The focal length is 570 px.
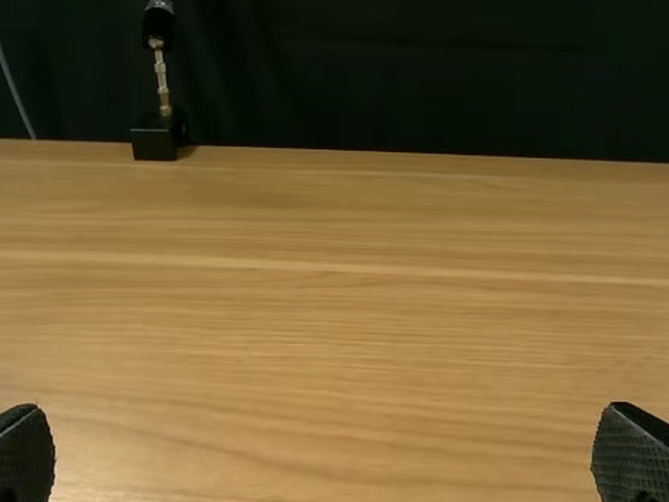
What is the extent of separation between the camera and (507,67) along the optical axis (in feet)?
2.11

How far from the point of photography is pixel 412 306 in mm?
385

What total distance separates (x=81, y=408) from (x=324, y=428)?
0.432 feet

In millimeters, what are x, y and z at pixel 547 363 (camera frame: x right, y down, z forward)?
(127, 67, 340)

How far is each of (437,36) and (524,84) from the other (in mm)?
116

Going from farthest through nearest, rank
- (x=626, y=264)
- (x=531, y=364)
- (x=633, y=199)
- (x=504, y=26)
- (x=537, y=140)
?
(x=537, y=140)
(x=504, y=26)
(x=633, y=199)
(x=626, y=264)
(x=531, y=364)

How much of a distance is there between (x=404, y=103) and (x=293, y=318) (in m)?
0.39

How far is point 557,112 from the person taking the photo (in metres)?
0.66

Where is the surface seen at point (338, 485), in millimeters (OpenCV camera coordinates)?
(2, 110, 268)

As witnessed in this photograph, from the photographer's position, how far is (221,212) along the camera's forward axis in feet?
1.62

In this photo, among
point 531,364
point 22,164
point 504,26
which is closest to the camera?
point 531,364

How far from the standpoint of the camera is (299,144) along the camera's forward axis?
713 millimetres

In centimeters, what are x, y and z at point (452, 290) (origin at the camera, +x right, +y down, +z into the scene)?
(8.3, 2.8, 40.1)

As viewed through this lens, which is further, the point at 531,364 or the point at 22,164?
the point at 22,164

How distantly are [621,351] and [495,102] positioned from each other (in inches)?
15.47

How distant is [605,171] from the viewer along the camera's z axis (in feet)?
1.92

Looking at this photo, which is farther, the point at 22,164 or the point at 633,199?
the point at 22,164

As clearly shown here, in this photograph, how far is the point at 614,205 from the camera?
519 mm

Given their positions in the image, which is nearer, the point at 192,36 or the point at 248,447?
the point at 248,447

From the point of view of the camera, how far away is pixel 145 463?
0.27 meters

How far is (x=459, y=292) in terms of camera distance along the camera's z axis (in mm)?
400

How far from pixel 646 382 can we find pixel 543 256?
13.5 cm

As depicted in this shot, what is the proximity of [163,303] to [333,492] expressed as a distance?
18.1 centimetres
